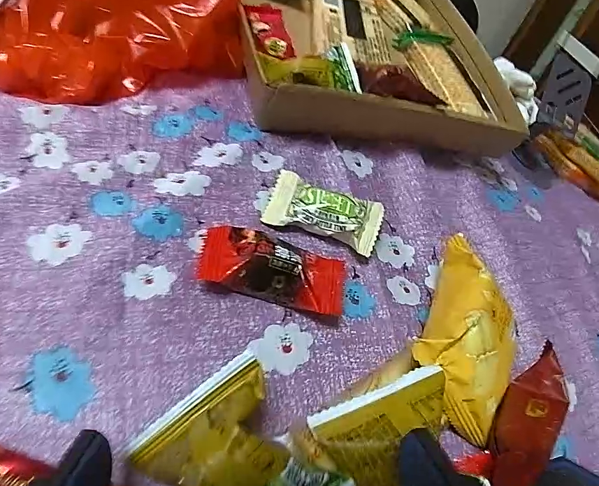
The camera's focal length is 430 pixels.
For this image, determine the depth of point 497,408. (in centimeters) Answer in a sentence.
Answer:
Along the camera's viewing axis, point 497,408 is 16.7cm out.
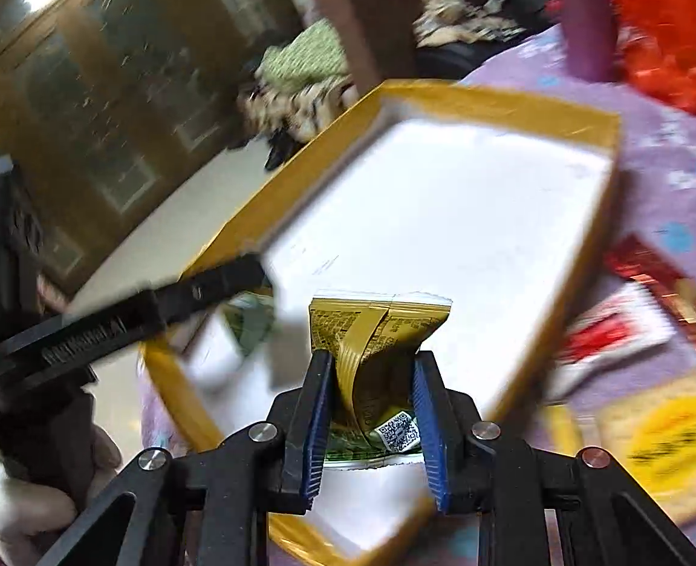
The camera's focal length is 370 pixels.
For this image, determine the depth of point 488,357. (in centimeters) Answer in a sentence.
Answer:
Along the camera's viewing axis, point 488,357 is 18.1cm out.
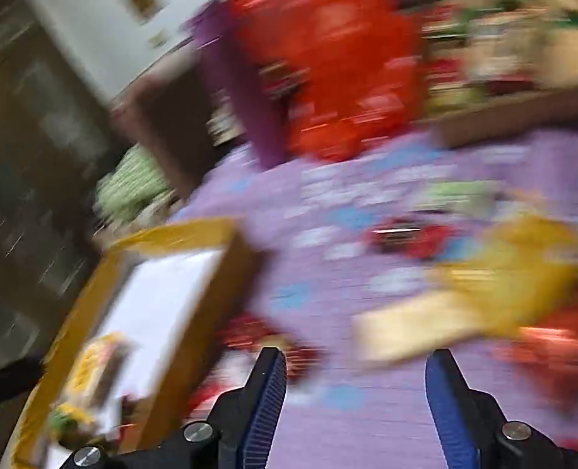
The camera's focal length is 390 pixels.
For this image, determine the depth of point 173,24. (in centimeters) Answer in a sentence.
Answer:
Along the camera's viewing axis, point 173,24 is 217.6cm out.
